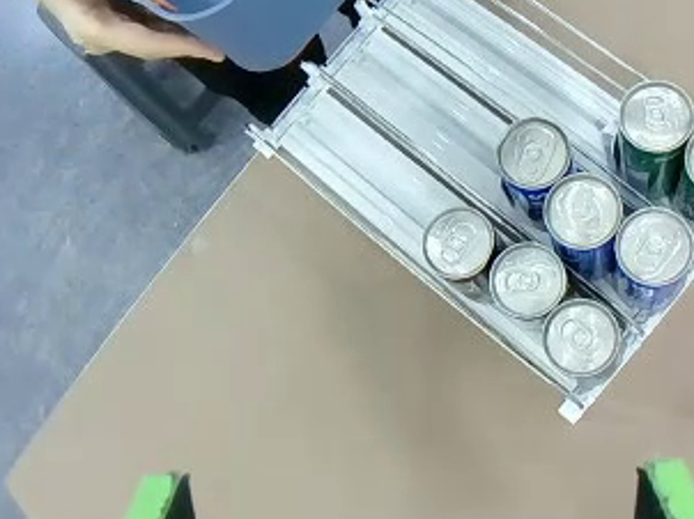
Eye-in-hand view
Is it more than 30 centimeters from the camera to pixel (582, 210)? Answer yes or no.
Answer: Yes.
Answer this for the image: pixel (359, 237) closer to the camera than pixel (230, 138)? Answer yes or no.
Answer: Yes.
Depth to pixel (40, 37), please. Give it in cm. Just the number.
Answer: 205.3
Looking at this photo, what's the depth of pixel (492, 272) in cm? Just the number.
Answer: 55.3
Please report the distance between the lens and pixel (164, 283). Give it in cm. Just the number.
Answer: 77.2
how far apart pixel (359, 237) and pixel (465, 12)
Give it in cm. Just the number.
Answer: 22.6
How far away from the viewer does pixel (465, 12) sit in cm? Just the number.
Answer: 72.0
